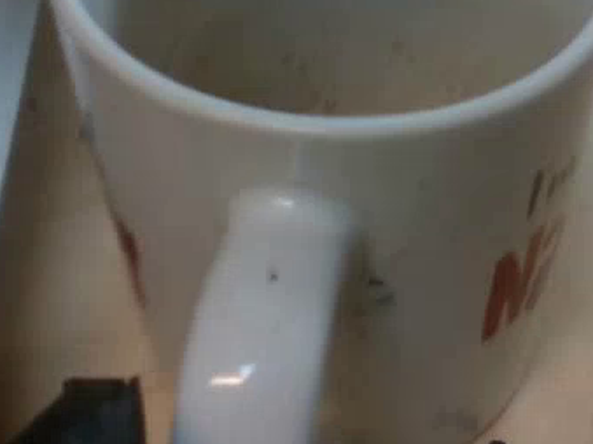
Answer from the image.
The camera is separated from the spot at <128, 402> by 109 millimeters.
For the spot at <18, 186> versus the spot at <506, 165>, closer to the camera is the spot at <506, 165>.
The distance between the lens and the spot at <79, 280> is 227 millimeters.
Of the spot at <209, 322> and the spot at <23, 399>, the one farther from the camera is the spot at <23, 399>.
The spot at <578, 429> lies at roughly 204 millimeters from the camera.
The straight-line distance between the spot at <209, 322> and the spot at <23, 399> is 100 millimeters.
